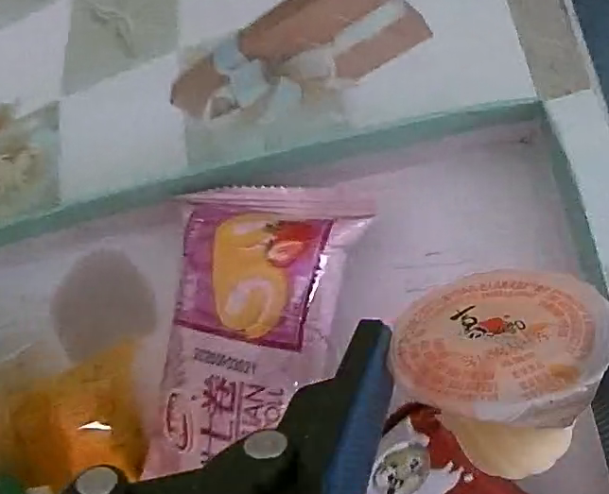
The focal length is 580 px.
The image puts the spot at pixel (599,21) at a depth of 181mm.
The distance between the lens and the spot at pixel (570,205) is 155mm.
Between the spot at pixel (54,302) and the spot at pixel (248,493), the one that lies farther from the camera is the spot at pixel (54,302).
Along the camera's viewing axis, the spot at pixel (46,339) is 230mm out.
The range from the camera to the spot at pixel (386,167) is 189mm.
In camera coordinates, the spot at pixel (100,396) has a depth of 184mm.
